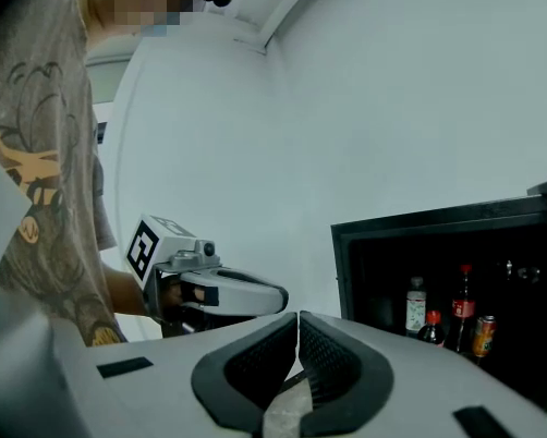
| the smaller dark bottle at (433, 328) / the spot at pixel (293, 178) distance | 0.958 m. |
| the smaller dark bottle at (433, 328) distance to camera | 0.202 m. |
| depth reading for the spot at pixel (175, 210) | 0.785 m. |
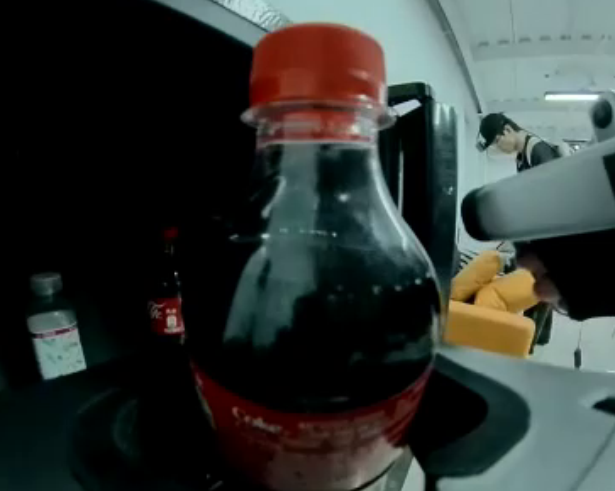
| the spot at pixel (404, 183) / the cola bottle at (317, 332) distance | 0.215 m. |
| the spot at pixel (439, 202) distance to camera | 0.219 m. |
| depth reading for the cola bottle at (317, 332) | 0.065 m. |
